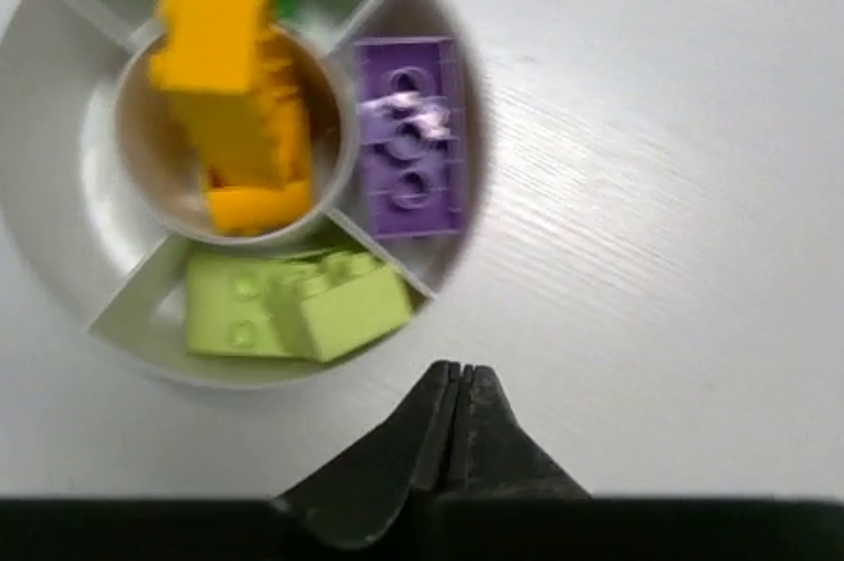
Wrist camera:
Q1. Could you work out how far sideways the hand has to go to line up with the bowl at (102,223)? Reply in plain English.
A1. It comes to 5.5 in left.

